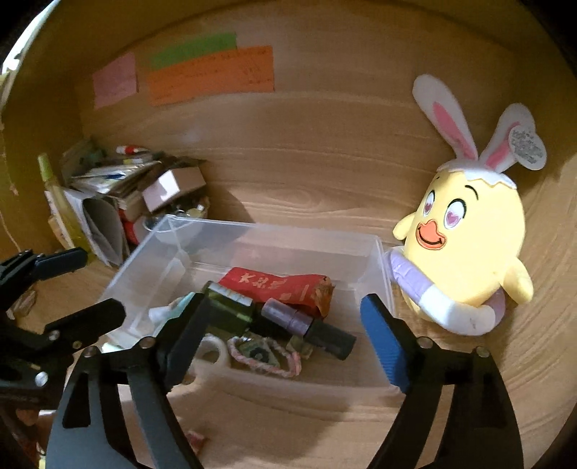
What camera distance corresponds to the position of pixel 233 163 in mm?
306

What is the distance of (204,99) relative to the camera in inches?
9.85

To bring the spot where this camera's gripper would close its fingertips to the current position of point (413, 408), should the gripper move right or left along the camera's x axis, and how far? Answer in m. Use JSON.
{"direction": "right", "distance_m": 0.035}

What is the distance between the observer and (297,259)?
0.859 ft

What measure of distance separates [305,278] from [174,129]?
11.59 inches

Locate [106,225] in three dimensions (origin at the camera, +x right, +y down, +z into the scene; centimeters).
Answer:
(-26.7, -2.1, 25.6)

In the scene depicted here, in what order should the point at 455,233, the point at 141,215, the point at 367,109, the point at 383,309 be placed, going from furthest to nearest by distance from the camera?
the point at 141,215 → the point at 367,109 → the point at 455,233 → the point at 383,309

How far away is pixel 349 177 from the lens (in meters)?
0.280

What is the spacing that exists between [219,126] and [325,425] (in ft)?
1.213

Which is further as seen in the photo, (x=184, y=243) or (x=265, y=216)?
(x=265, y=216)

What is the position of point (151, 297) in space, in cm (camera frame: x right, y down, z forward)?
(-15.8, 6.8, 22.3)

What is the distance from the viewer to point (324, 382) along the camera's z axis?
0.575 ft

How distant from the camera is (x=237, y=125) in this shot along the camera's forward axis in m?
0.268

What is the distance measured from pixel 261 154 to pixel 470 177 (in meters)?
0.256

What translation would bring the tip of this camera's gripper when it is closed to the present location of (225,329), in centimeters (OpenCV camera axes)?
(-5.7, 4.8, 6.3)

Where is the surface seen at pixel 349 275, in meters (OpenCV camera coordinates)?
(0.081, 0.044, 0.264)

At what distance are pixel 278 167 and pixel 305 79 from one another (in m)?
0.126

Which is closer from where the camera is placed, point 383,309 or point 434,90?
point 383,309

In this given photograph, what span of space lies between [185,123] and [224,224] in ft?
0.592

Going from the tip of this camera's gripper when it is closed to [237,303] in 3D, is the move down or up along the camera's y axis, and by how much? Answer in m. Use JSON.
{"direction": "down", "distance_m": 0.022}

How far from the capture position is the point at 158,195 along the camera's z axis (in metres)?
0.275

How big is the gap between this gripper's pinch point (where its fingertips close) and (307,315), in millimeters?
76

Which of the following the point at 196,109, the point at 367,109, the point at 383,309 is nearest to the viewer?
the point at 383,309

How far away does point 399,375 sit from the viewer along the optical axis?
2.48 inches

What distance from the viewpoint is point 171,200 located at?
11.28 inches

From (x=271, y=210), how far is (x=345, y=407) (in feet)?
0.924

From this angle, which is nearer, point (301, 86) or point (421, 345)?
point (421, 345)
